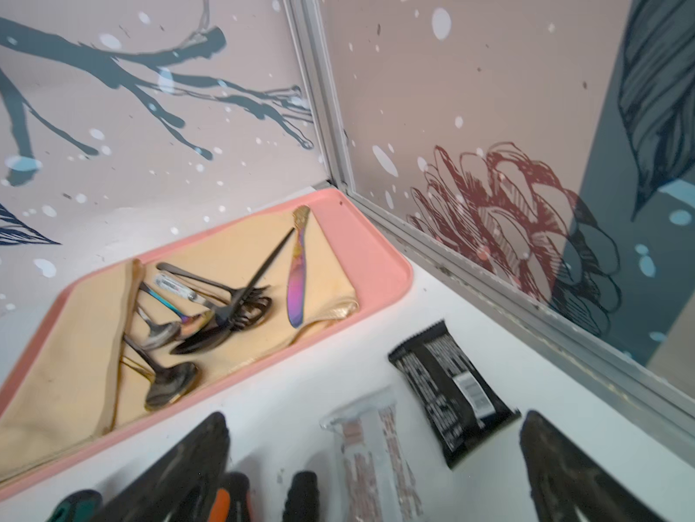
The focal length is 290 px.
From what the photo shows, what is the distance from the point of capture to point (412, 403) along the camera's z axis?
0.208m

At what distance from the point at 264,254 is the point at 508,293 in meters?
0.295

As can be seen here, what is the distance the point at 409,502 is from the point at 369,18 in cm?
44.3

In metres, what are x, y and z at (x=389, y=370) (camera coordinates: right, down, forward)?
(0.034, 0.081, 0.231)

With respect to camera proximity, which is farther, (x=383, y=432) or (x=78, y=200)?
(x=78, y=200)

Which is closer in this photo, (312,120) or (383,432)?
(383,432)

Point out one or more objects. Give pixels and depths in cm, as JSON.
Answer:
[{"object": "black wrapper", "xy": [452, 393], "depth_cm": 19.1}]

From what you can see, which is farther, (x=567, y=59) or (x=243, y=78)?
(x=243, y=78)

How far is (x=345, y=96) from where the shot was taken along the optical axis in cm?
48.0

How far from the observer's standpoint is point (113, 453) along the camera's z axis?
8.84 inches

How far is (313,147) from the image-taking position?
58.1 cm

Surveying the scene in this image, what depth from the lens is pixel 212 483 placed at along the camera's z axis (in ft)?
0.294

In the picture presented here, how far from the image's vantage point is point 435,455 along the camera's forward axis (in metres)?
0.182

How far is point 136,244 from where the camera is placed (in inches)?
20.11

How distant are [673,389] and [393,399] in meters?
0.220

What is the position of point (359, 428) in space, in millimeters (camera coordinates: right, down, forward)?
(8, 97, 183)

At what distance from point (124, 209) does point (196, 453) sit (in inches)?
20.94

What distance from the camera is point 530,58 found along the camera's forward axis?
219 mm
